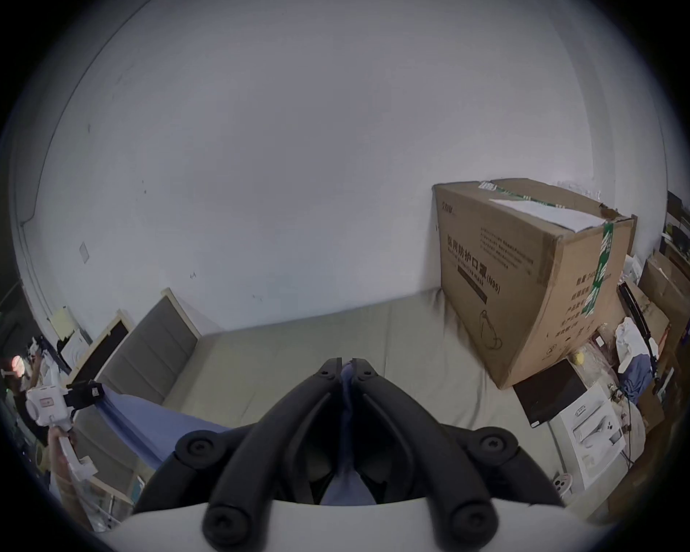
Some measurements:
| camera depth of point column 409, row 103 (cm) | 56.9 |
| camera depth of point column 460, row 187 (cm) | 66.6 |
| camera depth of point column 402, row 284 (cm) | 96.7 |
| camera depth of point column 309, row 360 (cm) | 79.1 |
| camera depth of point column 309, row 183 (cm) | 74.4 |
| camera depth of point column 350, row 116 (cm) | 61.0 |
